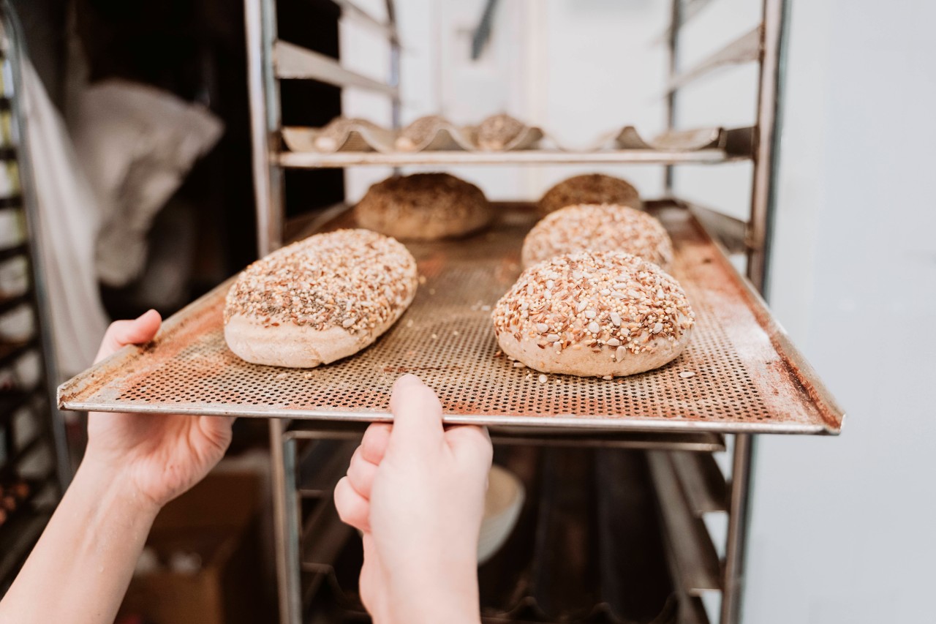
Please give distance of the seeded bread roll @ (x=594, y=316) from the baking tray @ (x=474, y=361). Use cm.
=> 7.7cm
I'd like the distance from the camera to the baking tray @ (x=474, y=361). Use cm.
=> 55.2cm
